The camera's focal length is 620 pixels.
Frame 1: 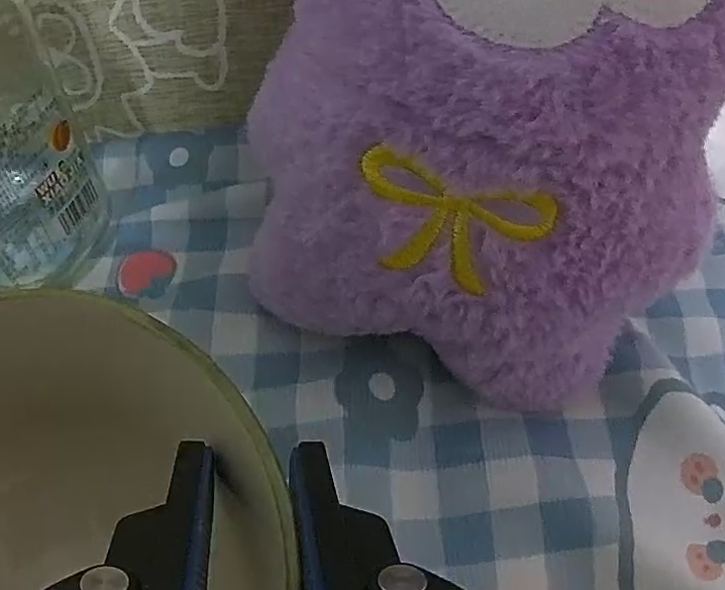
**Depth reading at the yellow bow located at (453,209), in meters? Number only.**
0.136

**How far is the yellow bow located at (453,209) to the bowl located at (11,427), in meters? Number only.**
0.121

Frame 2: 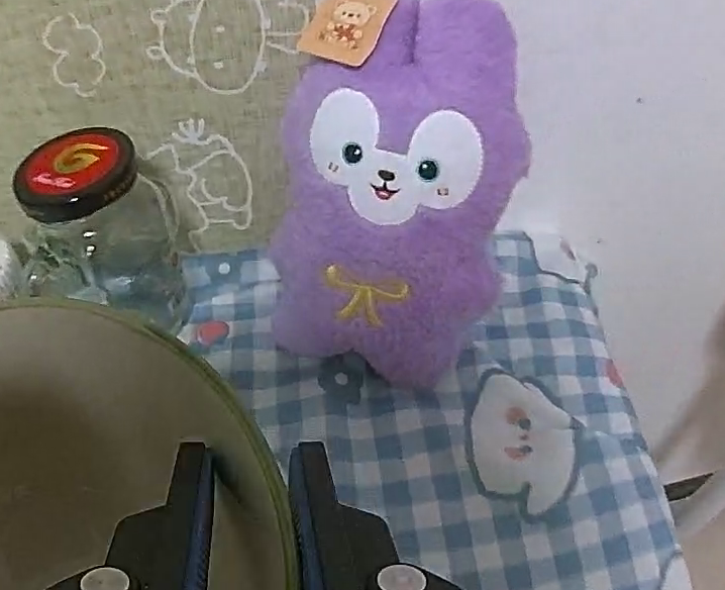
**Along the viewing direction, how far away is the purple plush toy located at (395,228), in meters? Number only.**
0.317

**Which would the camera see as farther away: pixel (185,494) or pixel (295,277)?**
pixel (295,277)

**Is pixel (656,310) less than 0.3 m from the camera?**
No

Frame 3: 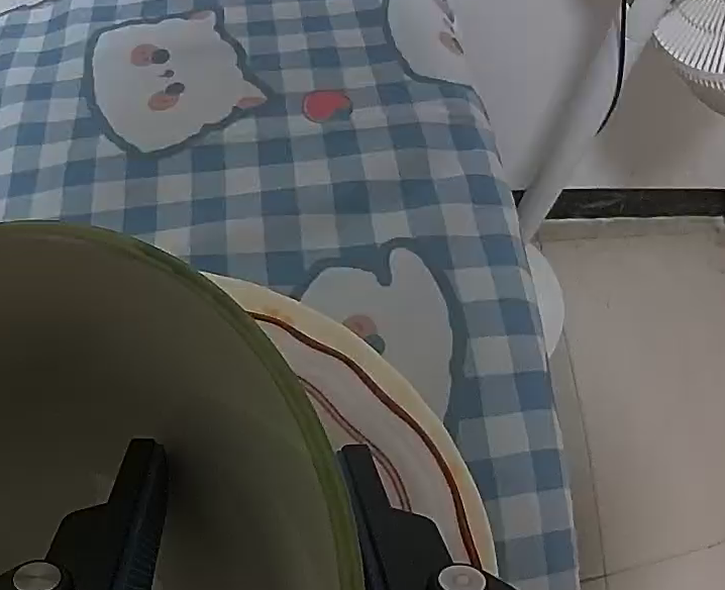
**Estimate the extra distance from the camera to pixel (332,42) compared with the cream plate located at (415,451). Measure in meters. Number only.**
0.143

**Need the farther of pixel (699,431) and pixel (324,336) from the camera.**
pixel (699,431)

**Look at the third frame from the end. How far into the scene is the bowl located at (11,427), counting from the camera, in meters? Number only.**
0.138

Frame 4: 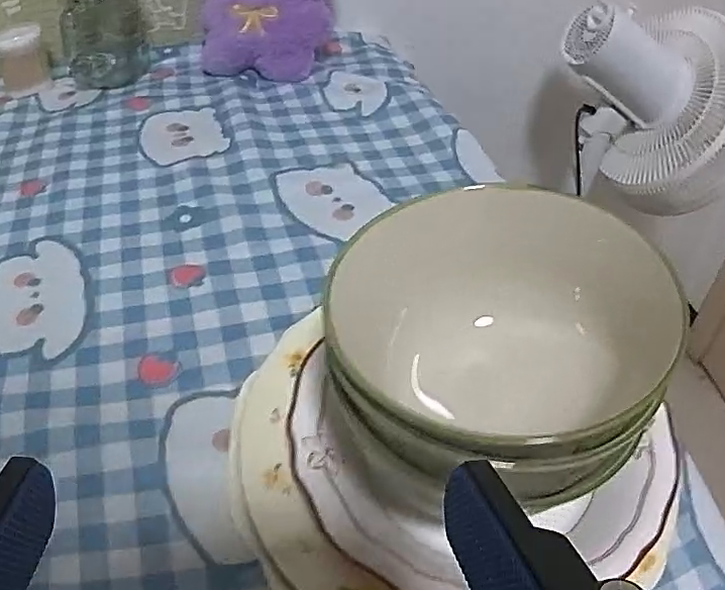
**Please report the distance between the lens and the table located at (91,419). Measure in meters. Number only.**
0.301

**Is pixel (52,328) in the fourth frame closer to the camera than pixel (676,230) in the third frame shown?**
Yes

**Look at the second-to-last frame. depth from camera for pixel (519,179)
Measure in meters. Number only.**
1.002

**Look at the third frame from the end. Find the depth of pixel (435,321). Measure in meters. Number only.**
0.342

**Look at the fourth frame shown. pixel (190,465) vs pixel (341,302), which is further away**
pixel (190,465)

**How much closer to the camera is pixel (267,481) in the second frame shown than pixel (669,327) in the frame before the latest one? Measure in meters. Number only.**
0.970

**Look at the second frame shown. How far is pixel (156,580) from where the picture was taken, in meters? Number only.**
0.073

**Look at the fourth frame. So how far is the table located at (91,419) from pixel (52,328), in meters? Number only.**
0.079

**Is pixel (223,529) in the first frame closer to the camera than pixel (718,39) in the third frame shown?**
Yes

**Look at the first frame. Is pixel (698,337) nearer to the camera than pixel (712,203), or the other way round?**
pixel (712,203)

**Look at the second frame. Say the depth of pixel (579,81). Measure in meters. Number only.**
0.389

